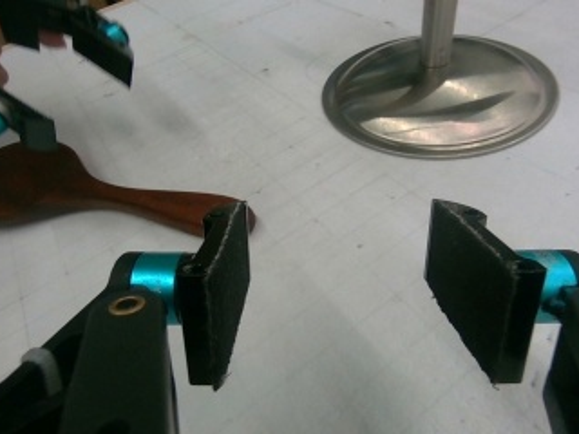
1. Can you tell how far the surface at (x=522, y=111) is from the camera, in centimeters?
22.1 centimeters
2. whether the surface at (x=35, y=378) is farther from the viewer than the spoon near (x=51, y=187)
no
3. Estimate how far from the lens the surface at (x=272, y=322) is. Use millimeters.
167 millimeters
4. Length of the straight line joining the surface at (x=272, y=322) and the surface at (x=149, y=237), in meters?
0.090 meters
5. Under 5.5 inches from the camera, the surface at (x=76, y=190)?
no
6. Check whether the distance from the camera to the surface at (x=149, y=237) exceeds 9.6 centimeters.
yes
